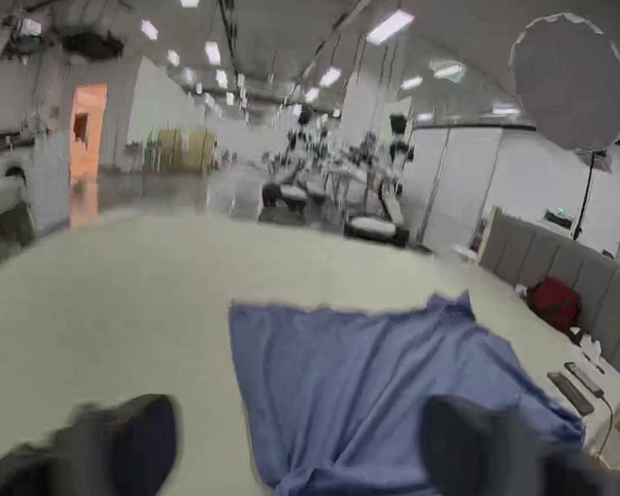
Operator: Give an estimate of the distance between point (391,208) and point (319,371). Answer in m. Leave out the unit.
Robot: 2.71
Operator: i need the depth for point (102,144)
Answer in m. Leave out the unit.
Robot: 5.06
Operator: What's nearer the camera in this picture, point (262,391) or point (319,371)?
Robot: point (262,391)
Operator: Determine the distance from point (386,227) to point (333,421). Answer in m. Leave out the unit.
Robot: 2.65
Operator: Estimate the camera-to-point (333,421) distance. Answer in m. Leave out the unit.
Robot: 0.27
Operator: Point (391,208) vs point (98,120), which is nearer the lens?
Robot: point (391,208)
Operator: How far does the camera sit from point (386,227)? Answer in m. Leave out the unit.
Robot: 2.77
